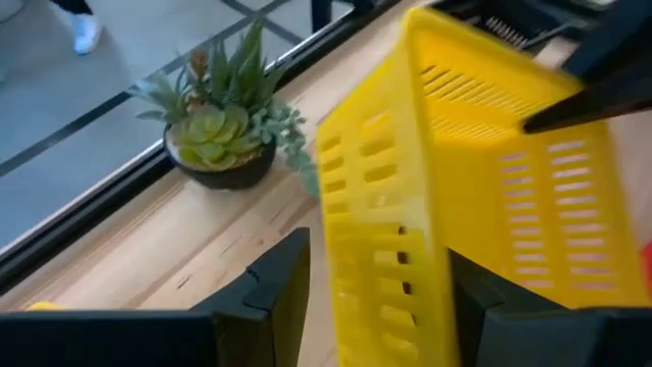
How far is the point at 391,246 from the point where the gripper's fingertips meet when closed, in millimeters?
22

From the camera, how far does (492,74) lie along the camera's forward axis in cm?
12.1

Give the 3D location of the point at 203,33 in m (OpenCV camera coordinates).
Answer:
(-0.729, -0.891, 1.903)

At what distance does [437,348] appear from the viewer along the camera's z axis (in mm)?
78

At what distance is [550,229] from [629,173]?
229mm

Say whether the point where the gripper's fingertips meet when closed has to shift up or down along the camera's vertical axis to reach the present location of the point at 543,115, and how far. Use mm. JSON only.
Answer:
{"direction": "up", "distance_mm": 53}

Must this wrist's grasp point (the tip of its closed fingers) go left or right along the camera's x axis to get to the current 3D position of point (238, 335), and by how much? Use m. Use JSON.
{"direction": "left", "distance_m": 0.022}

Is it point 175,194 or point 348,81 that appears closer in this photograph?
point 175,194

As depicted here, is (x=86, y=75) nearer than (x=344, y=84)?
No

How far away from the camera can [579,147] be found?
0.166 metres

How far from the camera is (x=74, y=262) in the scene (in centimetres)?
29.1

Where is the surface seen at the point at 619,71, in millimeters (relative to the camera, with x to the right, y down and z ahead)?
(120, -47, 134)

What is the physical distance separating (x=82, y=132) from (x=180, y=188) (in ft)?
5.278

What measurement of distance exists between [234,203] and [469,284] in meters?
0.276

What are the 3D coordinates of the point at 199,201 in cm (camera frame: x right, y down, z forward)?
(-12.5, 1.4, 31.9)

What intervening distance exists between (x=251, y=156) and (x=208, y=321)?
0.820ft

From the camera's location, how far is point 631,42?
13.3 cm

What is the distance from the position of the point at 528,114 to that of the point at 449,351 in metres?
0.134

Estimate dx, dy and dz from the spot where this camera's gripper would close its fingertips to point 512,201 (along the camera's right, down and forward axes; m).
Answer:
(0.093, -0.011, 0.074)

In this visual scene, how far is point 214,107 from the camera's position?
0.271 meters

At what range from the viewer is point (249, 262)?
0.938 ft

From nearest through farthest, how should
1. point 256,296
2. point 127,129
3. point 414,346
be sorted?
point 256,296 < point 414,346 < point 127,129

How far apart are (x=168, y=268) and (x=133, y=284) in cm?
3.0

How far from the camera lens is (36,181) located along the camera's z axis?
1.404 m

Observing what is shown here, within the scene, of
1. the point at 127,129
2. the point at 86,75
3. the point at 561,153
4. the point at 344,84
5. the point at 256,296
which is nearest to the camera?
the point at 256,296

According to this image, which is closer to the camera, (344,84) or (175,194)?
(175,194)

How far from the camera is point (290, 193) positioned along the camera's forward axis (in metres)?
0.320
